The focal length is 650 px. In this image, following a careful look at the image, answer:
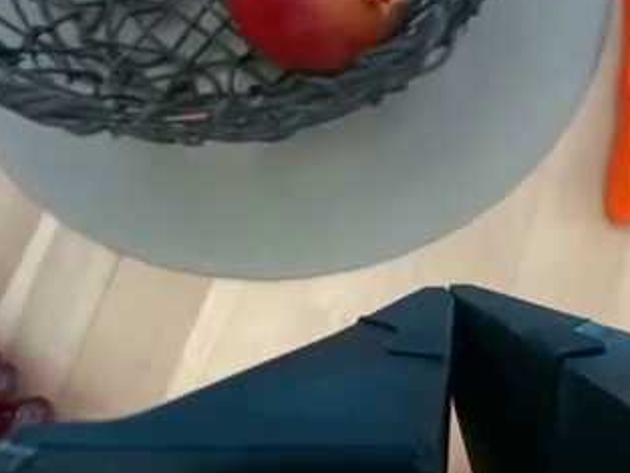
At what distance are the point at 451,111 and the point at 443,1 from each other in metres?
0.100

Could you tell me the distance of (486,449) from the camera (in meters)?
0.084

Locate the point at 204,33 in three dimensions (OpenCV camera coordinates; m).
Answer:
(-0.059, -0.110, 0.355)

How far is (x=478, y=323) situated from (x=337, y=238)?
246mm

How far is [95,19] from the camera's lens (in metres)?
0.367

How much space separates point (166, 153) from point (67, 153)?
0.167ft

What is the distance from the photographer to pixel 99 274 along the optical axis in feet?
1.109

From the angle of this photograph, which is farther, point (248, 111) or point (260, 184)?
point (260, 184)

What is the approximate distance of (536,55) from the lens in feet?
1.132

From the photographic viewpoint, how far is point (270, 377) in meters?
0.059

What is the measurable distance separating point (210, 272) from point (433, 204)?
11.7 centimetres

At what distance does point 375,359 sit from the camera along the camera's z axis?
65 mm

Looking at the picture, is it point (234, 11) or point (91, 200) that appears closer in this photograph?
point (234, 11)

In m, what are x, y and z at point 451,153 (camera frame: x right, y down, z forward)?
(0.072, -0.043, 0.336)

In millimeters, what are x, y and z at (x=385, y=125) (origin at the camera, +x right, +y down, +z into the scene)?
(38, -59, 342)

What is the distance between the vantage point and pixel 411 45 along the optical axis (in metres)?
0.245

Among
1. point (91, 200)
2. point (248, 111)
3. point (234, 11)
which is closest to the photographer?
point (248, 111)

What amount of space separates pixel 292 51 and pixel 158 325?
14.7 cm

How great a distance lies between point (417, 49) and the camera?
0.810ft

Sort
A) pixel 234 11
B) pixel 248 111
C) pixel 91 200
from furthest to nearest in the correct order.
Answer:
1. pixel 91 200
2. pixel 234 11
3. pixel 248 111

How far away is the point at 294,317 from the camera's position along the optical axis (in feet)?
1.067

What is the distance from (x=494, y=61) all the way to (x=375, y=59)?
132 mm

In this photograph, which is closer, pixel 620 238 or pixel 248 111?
pixel 248 111
